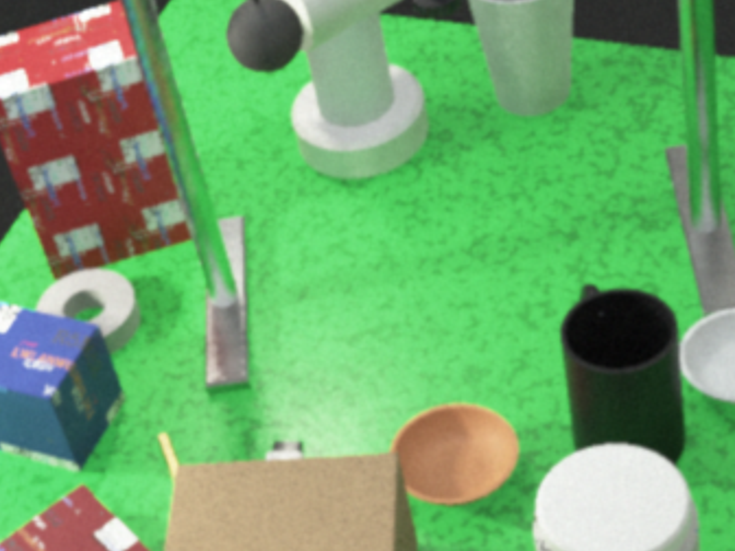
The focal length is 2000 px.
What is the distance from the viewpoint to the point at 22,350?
128.0 centimetres

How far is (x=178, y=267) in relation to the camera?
142.2 cm

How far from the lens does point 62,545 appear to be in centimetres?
122.3

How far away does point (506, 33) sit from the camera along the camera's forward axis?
4.634 ft

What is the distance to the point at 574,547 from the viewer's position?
1.035m

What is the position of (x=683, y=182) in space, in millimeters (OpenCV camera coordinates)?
(212, -62, 1384)

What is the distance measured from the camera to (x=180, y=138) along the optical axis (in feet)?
4.139

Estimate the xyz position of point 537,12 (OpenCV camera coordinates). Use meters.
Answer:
(0.115, -0.180, 1.396)

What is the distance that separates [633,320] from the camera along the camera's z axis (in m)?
1.215

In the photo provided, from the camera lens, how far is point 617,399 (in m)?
1.171

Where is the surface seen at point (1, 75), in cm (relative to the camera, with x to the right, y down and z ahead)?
(-24.5, -13.5, 132.8)

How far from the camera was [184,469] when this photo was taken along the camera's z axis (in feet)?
3.844
